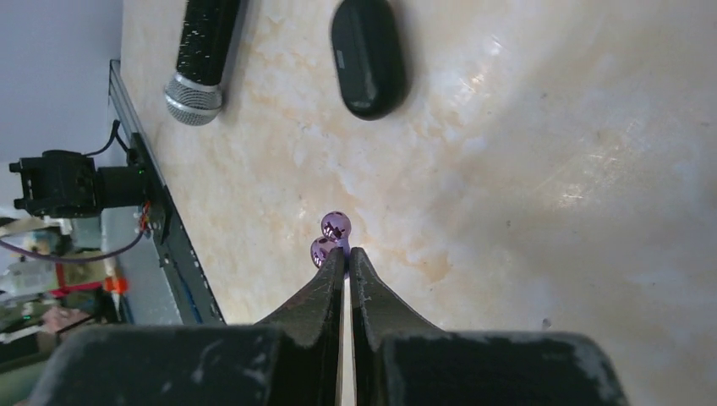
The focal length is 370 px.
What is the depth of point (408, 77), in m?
0.191
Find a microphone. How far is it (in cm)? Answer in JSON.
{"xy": [204, 51], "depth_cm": 30.4}
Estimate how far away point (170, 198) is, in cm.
52.1
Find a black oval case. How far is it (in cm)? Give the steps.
Position in the image: (367, 55)
Opposite edges: (334, 64), (403, 52)
Size in pixels = √((403 − 334)² + (64 − 52)²) = 70 px
Actual size ≈ 3.7 cm
Depth = focal length × actual size ÷ size in pixels = 370 × 3.7 ÷ 70 = 19.6 cm
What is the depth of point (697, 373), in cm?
11.8
